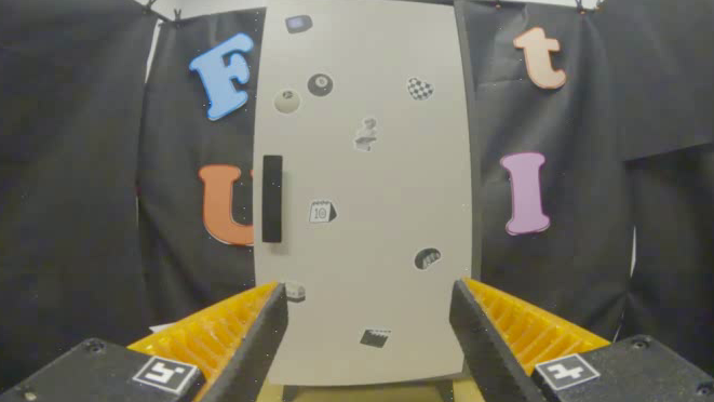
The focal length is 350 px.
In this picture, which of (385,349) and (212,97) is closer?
(385,349)

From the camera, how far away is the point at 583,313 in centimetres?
101.2

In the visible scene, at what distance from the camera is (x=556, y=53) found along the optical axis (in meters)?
1.044

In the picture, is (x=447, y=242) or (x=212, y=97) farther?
(x=212, y=97)

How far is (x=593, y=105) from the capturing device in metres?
1.015

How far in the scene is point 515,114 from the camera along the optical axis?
3.577 feet

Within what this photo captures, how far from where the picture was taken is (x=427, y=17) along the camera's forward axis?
0.529 m

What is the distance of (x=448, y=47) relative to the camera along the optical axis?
1.749ft

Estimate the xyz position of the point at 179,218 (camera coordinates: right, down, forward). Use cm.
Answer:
(-61.4, 9.2, 110.6)

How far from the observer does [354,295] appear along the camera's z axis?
521 millimetres

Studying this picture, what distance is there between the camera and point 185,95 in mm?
1150

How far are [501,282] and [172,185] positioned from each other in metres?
1.201

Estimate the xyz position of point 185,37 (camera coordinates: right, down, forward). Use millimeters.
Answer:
(-721, -741, 1152)

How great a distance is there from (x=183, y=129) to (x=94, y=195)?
438 millimetres

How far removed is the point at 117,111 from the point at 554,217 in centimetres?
159.2

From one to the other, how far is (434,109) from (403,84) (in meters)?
0.069

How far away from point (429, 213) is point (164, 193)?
3.200 feet

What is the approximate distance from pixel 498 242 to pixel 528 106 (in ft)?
1.818

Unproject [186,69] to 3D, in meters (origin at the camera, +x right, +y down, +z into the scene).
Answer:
(-0.681, -0.565, 1.157)

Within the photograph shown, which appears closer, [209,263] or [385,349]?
[385,349]

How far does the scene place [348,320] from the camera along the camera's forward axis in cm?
52.1
